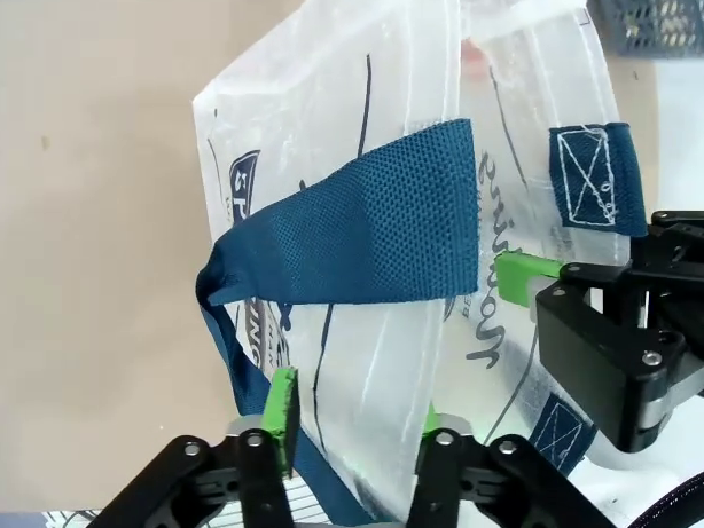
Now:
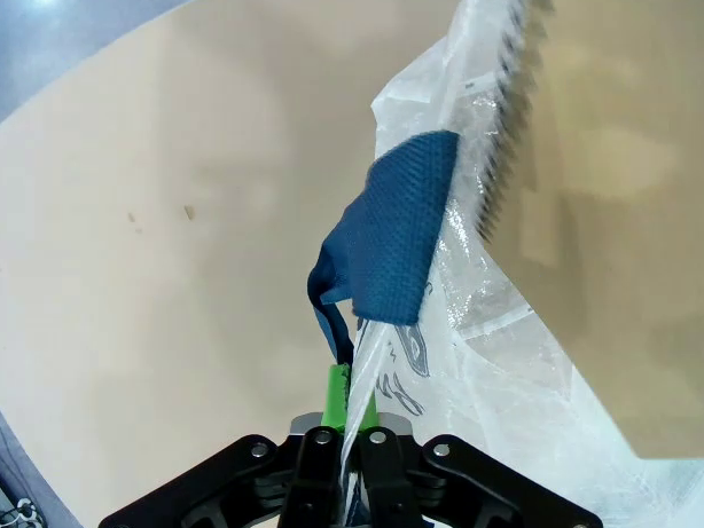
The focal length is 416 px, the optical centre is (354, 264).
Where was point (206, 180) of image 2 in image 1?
[69, 121]
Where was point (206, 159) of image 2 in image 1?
[74, 101]
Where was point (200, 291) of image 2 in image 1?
[37, 232]
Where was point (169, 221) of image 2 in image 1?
[24, 155]
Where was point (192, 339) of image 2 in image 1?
[22, 280]
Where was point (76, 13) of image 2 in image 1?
out of view
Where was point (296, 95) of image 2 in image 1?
[176, 57]
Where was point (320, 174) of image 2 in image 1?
[176, 141]
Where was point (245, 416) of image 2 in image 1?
[61, 368]
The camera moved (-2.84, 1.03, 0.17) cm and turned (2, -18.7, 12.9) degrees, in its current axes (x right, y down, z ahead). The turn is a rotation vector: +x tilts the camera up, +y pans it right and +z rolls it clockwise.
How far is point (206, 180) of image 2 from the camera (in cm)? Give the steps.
Same point in image 1: (69, 121)
Lens distortion: too large to triangulate
Estimated depth ≈ 34.6 cm
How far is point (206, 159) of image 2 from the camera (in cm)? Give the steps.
Same point in image 1: (74, 101)
Lens distortion: too large to triangulate
Estimated depth ≈ 34.2 cm
